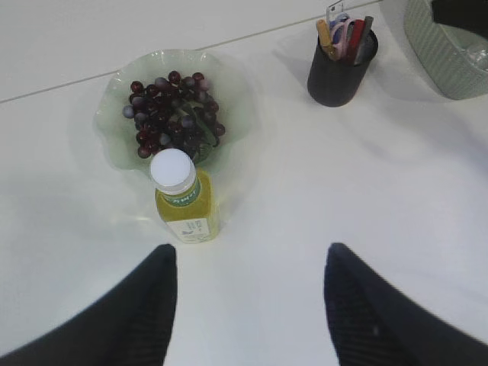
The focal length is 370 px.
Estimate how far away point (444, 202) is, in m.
0.538
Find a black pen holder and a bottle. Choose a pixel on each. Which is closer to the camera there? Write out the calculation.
Black pen holder: at (334, 80), depth ≈ 54.0 cm
Bottle: at (185, 203), depth ≈ 38.2 cm
Comparison: 38.2 < 54.0
Closer to the camera: bottle
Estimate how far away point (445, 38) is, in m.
0.542
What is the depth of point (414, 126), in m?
0.586
